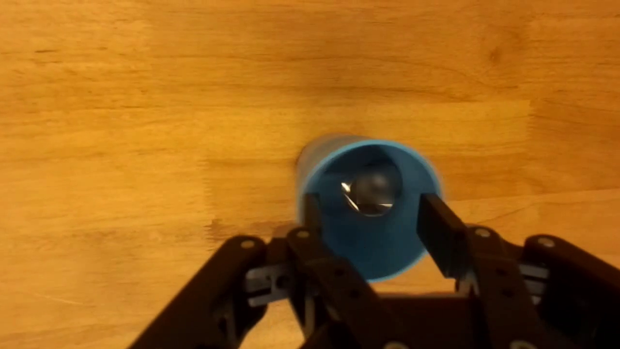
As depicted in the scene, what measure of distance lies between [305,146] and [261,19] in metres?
0.09

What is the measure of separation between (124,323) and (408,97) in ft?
0.87

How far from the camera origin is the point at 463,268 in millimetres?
128

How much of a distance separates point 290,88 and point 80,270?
19.2 centimetres

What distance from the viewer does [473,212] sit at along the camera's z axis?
28.4 cm

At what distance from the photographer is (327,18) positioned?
225 millimetres

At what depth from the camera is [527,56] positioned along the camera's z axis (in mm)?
252

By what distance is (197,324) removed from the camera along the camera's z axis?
0.273 ft

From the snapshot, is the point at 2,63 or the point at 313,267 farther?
the point at 2,63

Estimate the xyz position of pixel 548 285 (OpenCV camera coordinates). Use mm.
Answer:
(76, 35, 114)

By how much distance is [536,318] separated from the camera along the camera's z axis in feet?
0.25

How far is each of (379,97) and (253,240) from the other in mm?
163

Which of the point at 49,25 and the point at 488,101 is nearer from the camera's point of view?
the point at 49,25

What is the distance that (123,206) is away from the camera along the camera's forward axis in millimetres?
240

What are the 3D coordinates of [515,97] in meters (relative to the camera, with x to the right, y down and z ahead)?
(0.149, -0.057, 0.260)

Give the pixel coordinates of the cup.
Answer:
(380, 252)

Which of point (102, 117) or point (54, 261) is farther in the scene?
point (54, 261)

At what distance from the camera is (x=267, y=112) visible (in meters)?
0.24
